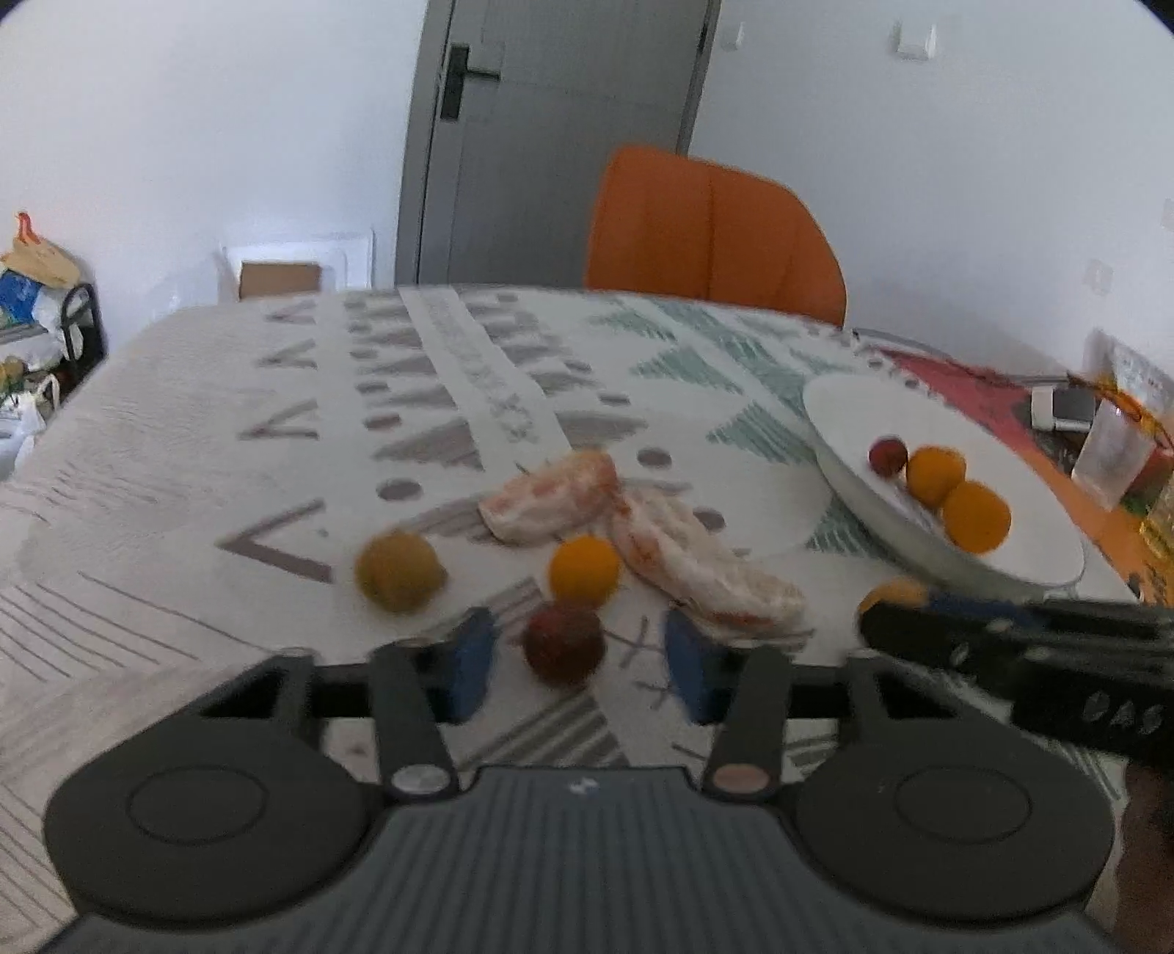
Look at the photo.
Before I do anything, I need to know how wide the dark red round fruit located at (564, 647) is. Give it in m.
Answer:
About 0.024 m.
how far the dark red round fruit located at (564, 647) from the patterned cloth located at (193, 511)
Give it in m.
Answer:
About 0.157 m.
